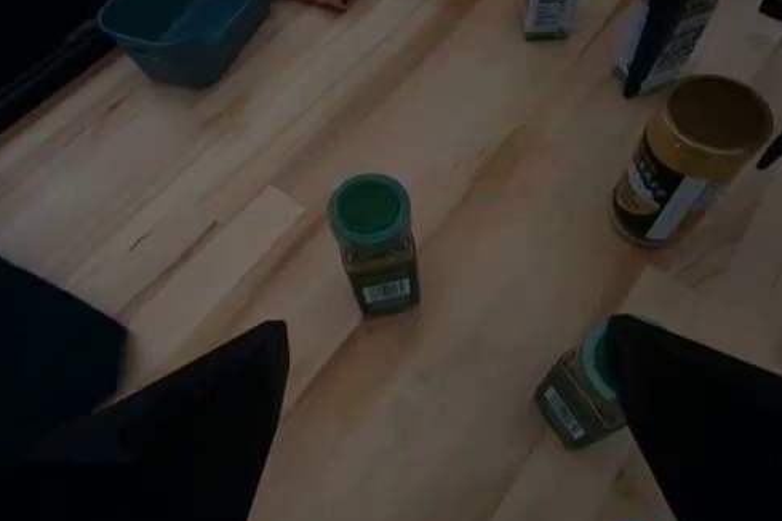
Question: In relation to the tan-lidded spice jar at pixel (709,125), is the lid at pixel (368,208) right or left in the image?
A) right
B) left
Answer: B

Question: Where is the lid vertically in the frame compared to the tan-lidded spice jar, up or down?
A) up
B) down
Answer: B

